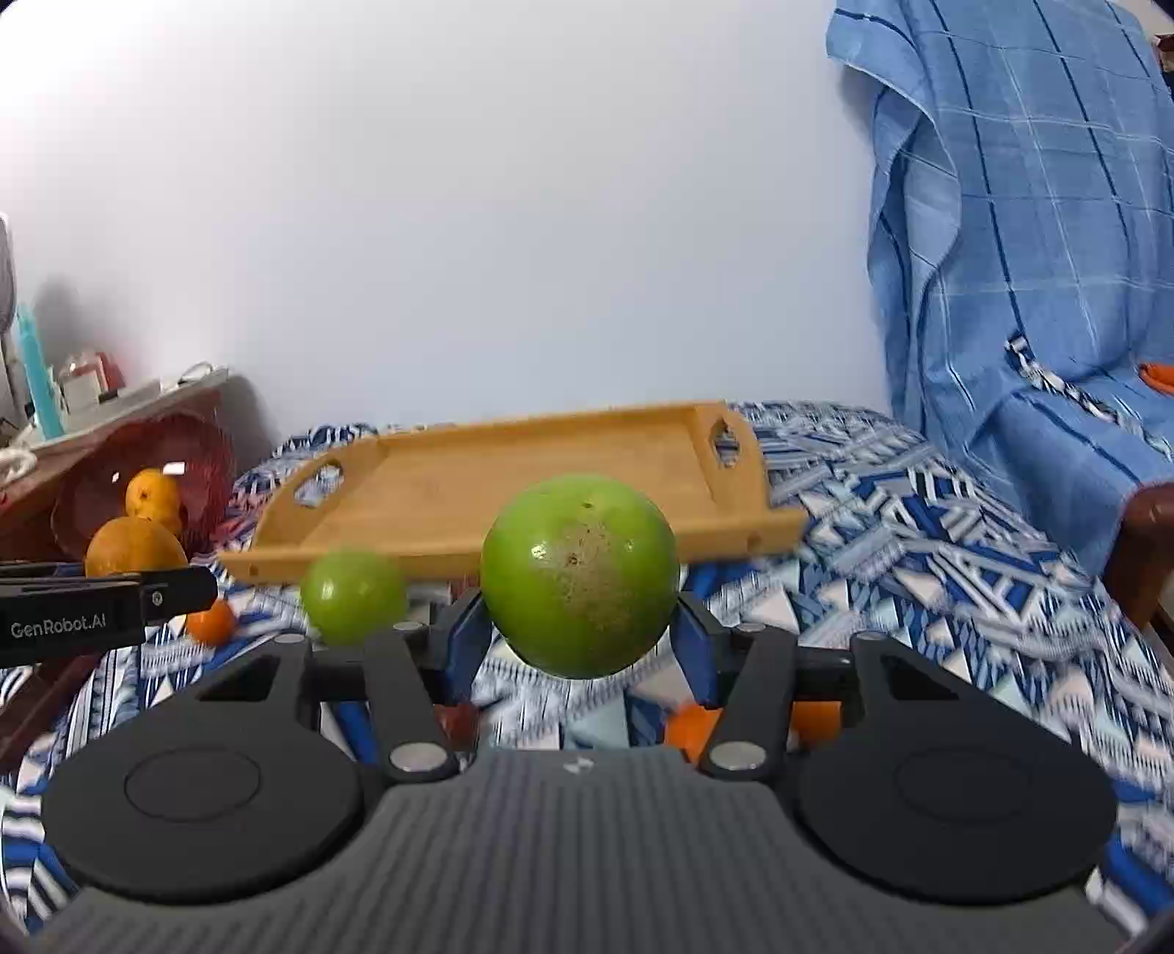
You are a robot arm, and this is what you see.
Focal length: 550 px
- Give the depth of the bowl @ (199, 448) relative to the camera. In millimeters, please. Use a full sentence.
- In camera coordinates, the bowl @ (199, 448) has a depth of 470 mm.
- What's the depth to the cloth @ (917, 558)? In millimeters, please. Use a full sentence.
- The cloth @ (917, 558) lies at roughly 280 mm from the camera.
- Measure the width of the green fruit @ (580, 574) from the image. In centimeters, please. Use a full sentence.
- The real width of the green fruit @ (580, 574) is roughly 4.6 cm.
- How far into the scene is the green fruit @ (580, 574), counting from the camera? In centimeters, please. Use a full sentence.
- Along the camera's viewing axis, the green fruit @ (580, 574) is 11.3 cm out.
